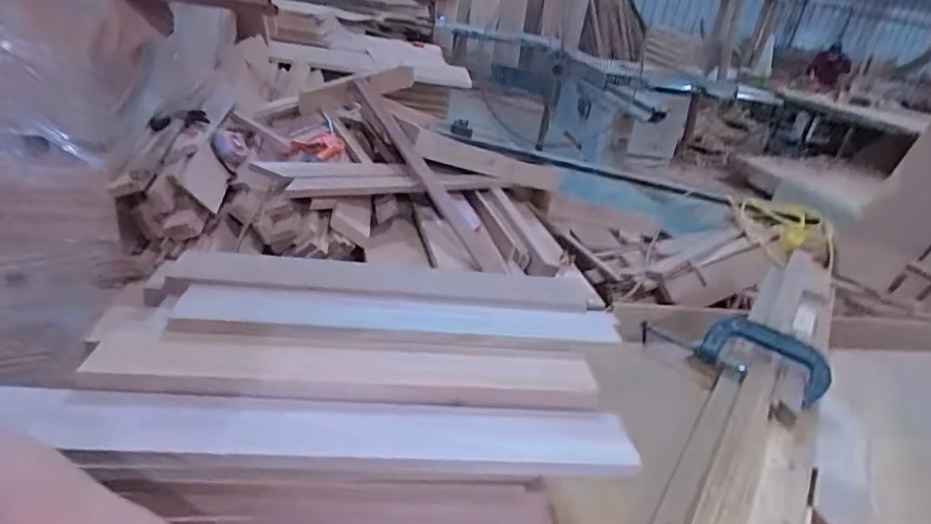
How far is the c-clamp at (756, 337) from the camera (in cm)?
83.0
